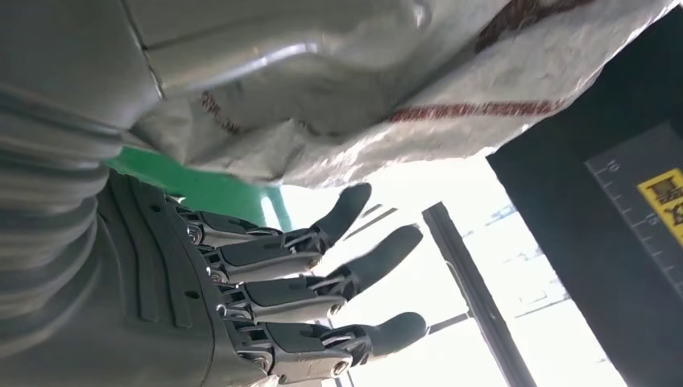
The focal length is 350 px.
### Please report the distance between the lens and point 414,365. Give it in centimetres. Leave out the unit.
229.1

